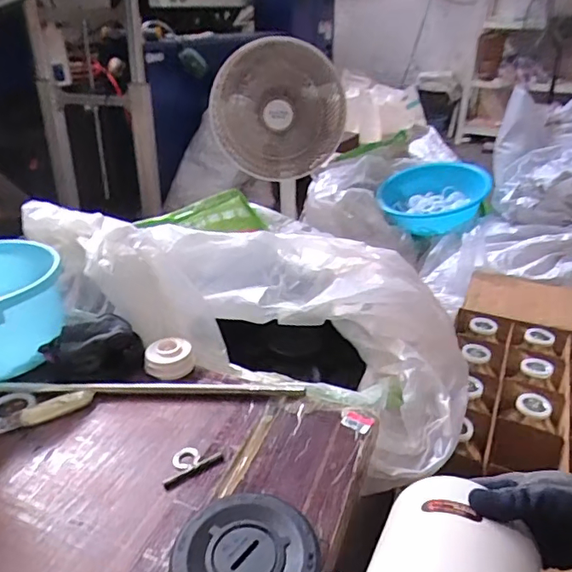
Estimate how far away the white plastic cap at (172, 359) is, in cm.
70.8
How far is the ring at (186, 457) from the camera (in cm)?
57.5
